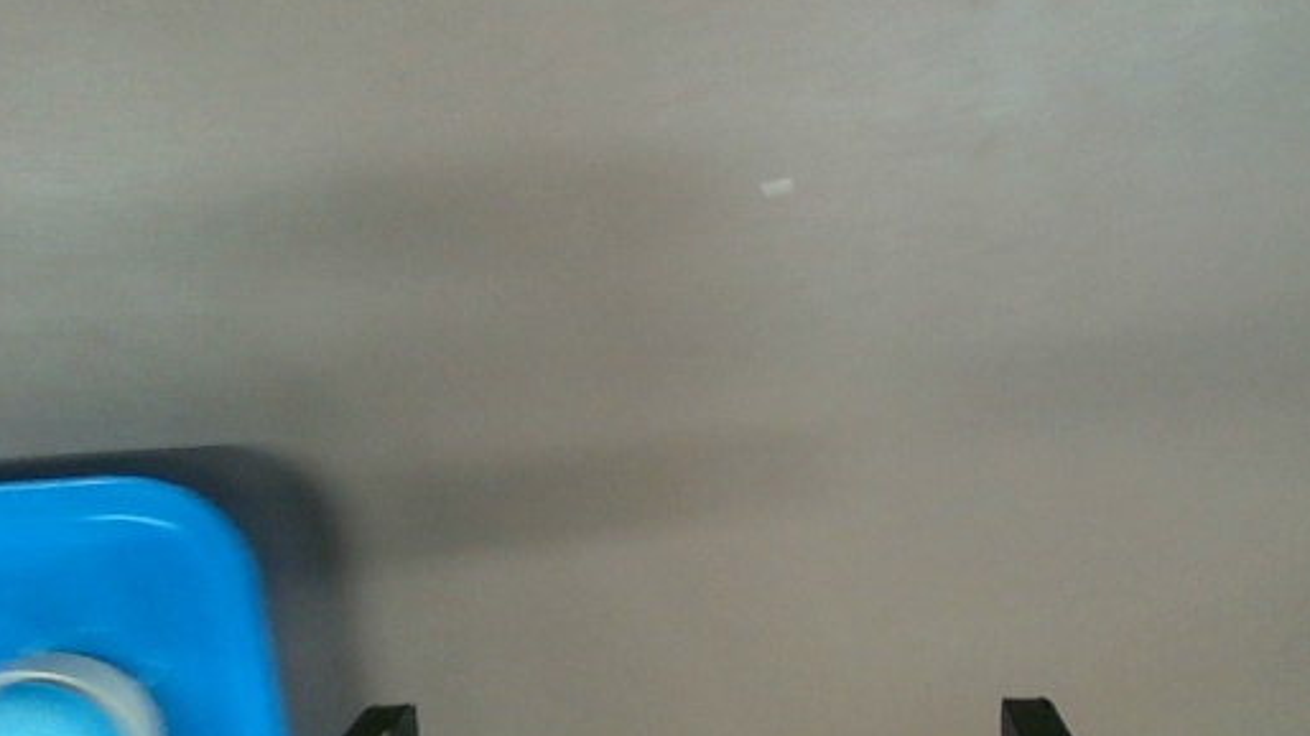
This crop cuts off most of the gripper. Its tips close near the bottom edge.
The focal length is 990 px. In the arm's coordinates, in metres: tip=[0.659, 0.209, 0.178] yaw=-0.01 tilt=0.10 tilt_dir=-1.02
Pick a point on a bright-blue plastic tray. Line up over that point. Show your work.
Bright-blue plastic tray: at (121, 571)
Going straight down, the gripper lands at: (710, 428)
Offset right in the picture: about -0.202 m
Offset up in the picture: about -0.044 m
Picture right, in the arm's axes = (cos(yaw), sin(yaw)) = (cos(-0.01), sin(-0.01)) = (1.000, -0.010)
Picture up, in the arm's axes = (-sin(yaw), cos(yaw)) = (0.010, 1.000)
Move = offset right * picture right + offset up * picture up = -0.202 * (1.000, -0.010) + (-0.044) * (0.010, 1.000) = (-0.202, -0.042) m
Goal = tip + move = (0.659, 0.209) + (-0.202, -0.042) = (0.457, 0.167) m
Length of the move = sqrt((-0.202)^2 + (-0.042)^2) = 0.206 m
Lined up before the move (within 0.02 m)? 0.206 >= 0.02, so no
